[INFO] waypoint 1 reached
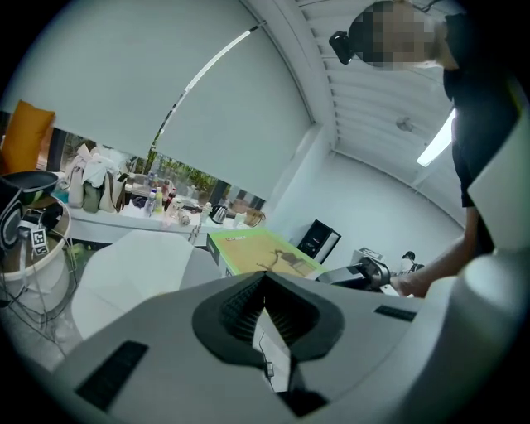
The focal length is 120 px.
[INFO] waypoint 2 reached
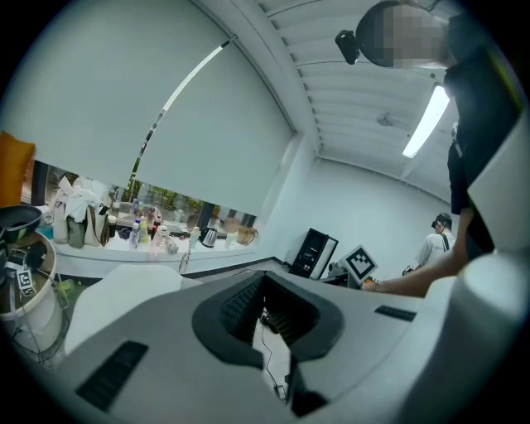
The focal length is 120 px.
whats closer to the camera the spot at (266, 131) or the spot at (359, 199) spot at (266, 131)
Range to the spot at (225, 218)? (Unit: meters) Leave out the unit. 1.74
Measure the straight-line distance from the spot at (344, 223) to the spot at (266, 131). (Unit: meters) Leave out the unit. 2.33
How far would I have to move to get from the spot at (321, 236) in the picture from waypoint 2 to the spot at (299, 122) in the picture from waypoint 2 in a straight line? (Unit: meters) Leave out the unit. 2.13
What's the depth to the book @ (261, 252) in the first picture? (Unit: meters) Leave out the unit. 0.21
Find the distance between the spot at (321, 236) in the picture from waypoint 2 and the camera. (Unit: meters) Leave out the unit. 2.27
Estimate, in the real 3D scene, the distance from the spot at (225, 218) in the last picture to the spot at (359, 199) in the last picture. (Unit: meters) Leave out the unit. 2.70
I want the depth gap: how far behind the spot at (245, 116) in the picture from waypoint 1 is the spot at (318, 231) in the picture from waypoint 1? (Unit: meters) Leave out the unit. 1.26
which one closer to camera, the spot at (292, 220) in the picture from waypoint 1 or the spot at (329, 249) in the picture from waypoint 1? spot at (329, 249) in the picture from waypoint 1
